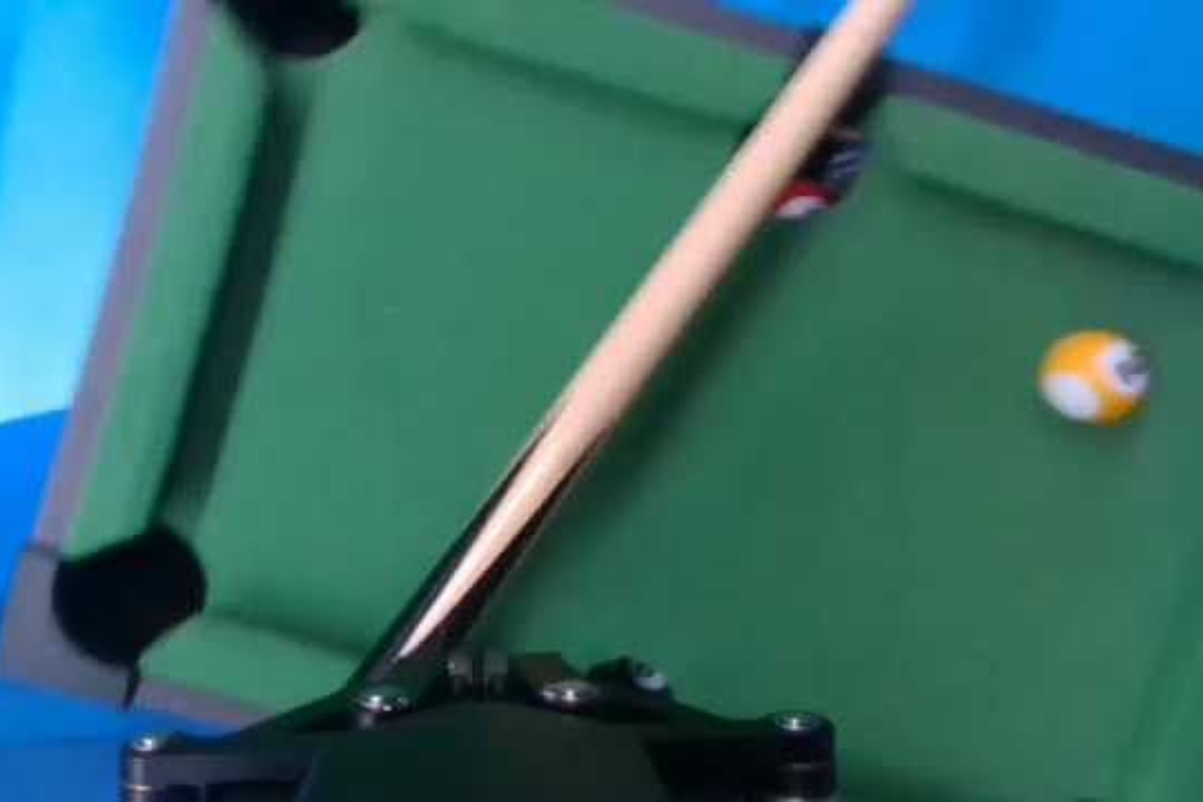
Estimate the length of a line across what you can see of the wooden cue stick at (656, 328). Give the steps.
True size ≈ 1.6 cm
Opposite edges: (626, 307), (674, 342)
Size in pixels = √((674 − 626)² + (342 − 307)²) = 59 px
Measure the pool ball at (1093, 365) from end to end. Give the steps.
True size ≈ 2.5 cm
Opposite edges: (1093, 330), (1093, 422)
Size in pixels = 422 − 330 = 92 px
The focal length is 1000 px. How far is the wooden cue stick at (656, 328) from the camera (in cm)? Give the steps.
Distance from the camera = focal length × true size / size in pixels = 1000 × 1.6 / 59 = 27.1 cm
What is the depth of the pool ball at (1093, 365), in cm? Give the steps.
Distance from the camera = focal length × true size / size in pixels = 1000 × 2.5 / 92 = 27.2 cm
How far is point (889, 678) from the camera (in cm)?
30.3
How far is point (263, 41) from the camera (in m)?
0.28
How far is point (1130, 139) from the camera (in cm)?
27.6
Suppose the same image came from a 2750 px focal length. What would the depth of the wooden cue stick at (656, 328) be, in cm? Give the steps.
Distance from the camera = focal length × true size / size in pixels = 2750 × 1.6 / 59 = 74.6 cm
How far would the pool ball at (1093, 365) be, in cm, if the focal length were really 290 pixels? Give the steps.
Distance from the camera = focal length × true size / size in pixels = 290 × 2.5 / 92 = 7.9 cm
